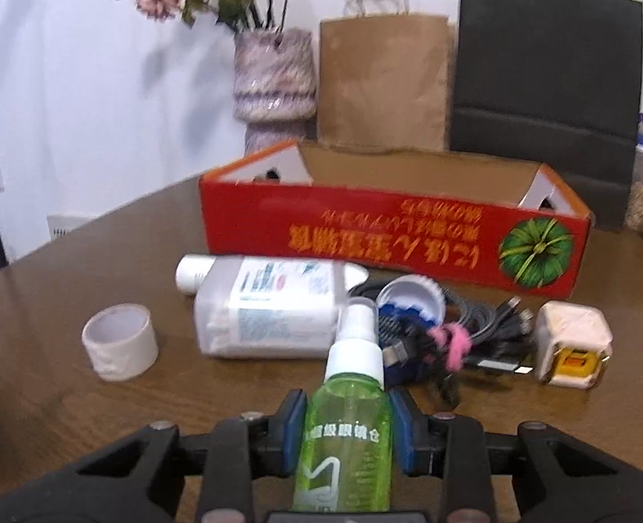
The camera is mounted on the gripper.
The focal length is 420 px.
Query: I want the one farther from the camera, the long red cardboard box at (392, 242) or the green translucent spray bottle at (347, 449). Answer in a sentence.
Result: Of the long red cardboard box at (392, 242) and the green translucent spray bottle at (347, 449), the one farther from the camera is the long red cardboard box.
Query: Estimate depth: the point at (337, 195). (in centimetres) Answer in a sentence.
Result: In this image, the depth of the point at (337, 195) is roughly 31.9 cm.
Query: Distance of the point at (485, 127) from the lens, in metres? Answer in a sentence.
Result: The point at (485, 127) is at a depth of 0.492 m.
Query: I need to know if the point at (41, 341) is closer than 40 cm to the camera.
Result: Yes
